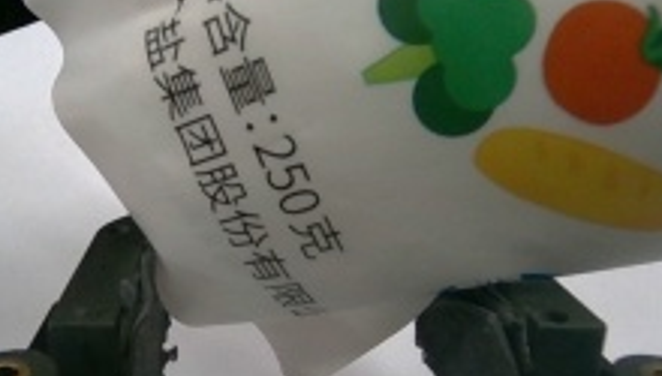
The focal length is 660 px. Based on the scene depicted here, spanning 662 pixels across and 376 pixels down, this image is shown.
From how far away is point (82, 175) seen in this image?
0.244 m

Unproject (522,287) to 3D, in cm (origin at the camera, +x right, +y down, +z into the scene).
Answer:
(2.4, 1.3, 8.7)

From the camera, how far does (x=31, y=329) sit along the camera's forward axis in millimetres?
179

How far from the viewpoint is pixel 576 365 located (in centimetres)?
7.6

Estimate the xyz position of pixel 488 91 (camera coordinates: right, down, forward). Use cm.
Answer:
(1.5, -0.9, 6.6)

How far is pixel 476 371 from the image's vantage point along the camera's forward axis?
0.086m

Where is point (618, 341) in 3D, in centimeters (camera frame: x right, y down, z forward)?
(7.3, 4.0, 17.8)

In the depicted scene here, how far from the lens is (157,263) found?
89mm

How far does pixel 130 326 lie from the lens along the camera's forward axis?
0.247 ft

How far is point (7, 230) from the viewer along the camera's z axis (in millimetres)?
216

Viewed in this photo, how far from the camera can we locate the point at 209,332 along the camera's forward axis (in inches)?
7.07

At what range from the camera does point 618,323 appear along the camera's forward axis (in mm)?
182
